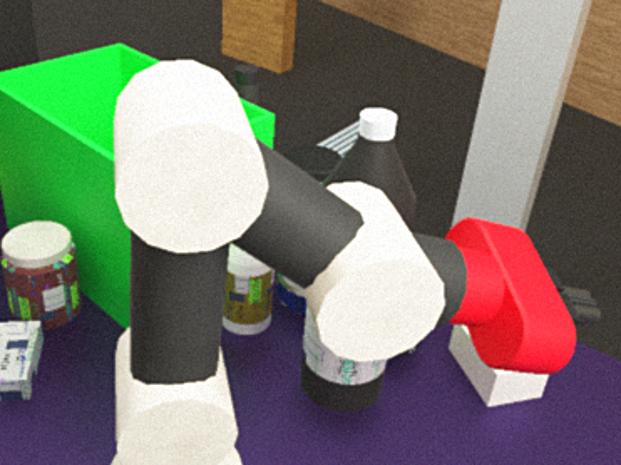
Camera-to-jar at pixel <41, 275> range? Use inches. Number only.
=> 28.9
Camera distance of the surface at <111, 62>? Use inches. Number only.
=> 36.9
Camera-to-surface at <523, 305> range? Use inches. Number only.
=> 20.4
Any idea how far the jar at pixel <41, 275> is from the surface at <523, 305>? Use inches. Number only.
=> 19.3
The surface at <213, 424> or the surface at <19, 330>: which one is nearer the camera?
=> surface at <213, 424>
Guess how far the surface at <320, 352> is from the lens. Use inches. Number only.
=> 27.2
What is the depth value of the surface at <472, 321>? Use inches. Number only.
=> 21.0
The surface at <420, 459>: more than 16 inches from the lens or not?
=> yes
